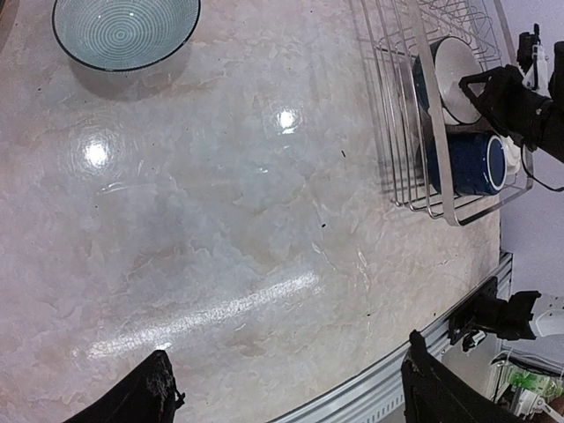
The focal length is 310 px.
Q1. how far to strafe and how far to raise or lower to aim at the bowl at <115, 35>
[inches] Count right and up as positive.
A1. (-5.8, 5.2)

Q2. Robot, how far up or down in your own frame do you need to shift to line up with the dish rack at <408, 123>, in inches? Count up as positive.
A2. 0.9

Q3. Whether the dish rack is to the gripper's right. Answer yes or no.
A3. yes

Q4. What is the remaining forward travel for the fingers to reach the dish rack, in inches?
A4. 13.5

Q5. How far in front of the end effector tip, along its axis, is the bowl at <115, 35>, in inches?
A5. 7.8

